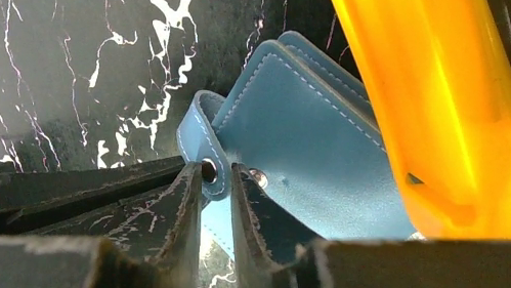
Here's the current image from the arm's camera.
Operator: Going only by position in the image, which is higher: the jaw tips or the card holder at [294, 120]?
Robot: The card holder at [294, 120] is higher in the image.
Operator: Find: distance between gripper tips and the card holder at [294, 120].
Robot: The card holder at [294, 120] lies roughly 1.5 inches from the fingertips.
